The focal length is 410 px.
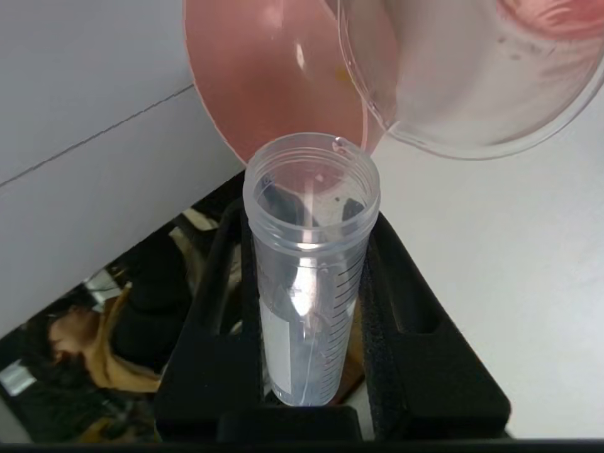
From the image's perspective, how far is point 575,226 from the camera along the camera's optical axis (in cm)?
24.3

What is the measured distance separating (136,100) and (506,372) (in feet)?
1.383

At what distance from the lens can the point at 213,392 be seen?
0.218 ft

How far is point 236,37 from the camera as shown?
0.276 m

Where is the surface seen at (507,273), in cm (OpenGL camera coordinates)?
(14.4, -3.3, -29.8)

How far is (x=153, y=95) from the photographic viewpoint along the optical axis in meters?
0.407

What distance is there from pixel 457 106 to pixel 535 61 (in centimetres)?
4.8

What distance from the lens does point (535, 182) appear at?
244 mm

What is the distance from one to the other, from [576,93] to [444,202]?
0.110 metres

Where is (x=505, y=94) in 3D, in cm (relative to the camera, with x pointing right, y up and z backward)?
(11.0, 7.2, -22.7)

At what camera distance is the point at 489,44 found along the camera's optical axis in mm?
218

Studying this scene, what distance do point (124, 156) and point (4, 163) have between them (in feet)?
0.470

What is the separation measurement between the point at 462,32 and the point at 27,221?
0.427 m

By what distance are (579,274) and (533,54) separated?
0.448ft

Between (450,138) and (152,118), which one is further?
(152,118)

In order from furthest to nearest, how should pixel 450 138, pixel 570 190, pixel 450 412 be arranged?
pixel 450 138 > pixel 570 190 > pixel 450 412

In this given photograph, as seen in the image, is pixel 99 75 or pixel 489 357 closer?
pixel 99 75

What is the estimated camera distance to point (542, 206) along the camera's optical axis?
0.822ft

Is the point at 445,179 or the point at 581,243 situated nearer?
the point at 581,243

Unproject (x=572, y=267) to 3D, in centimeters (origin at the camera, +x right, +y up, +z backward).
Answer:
(16.4, -2.5, -25.9)

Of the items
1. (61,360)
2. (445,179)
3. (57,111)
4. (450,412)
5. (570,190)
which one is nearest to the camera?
(450,412)

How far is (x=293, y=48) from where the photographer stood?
0.935 feet

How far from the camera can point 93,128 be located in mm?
373
